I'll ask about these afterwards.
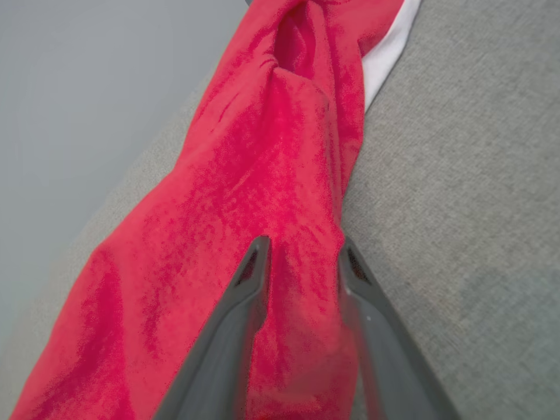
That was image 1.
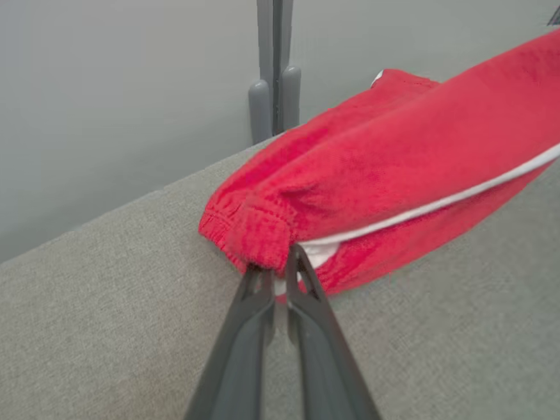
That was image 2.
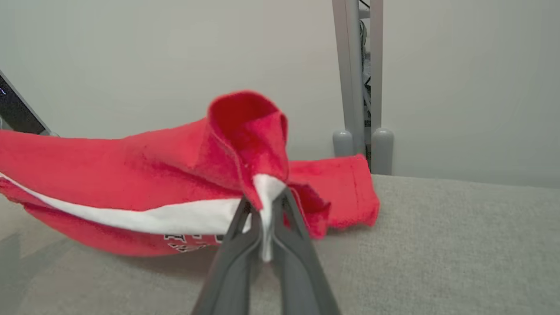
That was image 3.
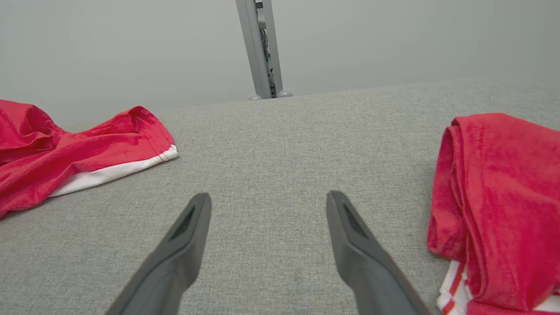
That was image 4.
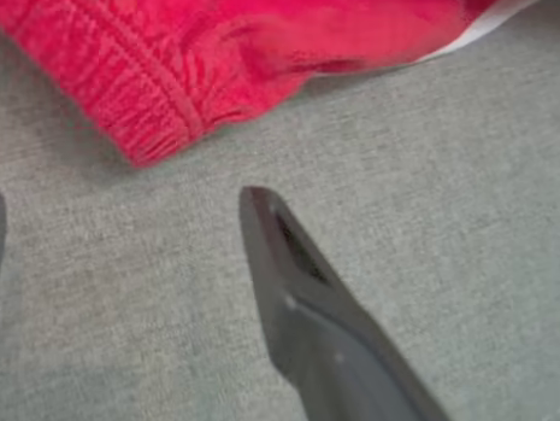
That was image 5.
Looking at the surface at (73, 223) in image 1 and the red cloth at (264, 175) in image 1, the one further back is the surface at (73, 223) in image 1.
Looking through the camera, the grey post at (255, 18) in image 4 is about 0.60 metres away.
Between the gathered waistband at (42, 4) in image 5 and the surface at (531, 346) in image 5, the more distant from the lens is the surface at (531, 346) in image 5.
